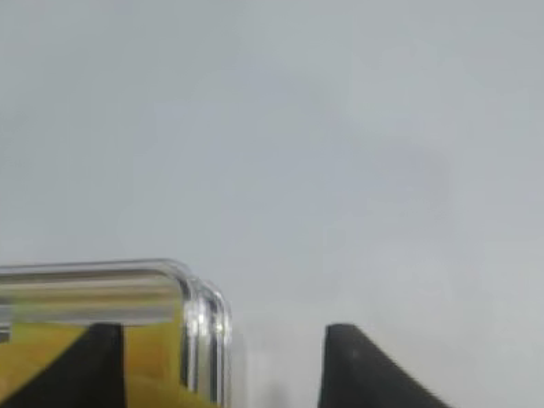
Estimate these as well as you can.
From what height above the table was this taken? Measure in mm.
193 mm
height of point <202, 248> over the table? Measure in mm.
0 mm
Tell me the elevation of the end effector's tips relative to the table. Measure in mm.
71 mm
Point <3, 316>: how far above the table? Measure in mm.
28 mm
